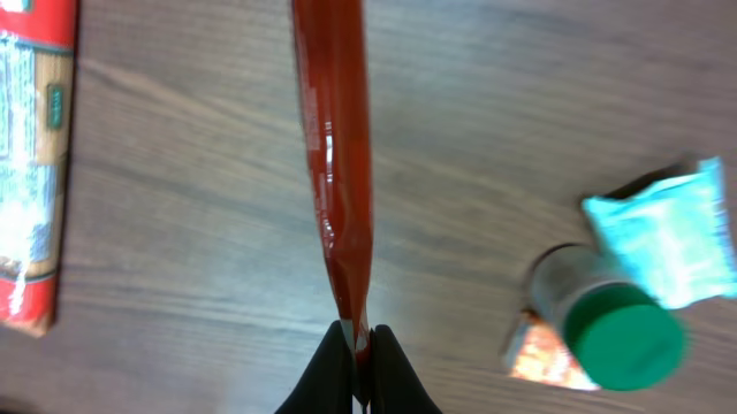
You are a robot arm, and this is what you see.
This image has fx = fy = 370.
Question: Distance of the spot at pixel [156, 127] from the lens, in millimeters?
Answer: It's 277 millimeters away.

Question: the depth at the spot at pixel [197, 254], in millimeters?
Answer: Depth: 311 millimeters.

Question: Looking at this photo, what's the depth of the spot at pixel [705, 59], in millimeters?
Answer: It's roughly 249 millimeters from the lens.

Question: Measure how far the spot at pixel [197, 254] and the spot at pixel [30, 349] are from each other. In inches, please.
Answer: About 8.1 inches apart.

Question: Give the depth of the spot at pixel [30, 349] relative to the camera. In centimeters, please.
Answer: The depth is 35.1 centimeters.

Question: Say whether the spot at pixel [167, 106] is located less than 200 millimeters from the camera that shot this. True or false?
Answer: false

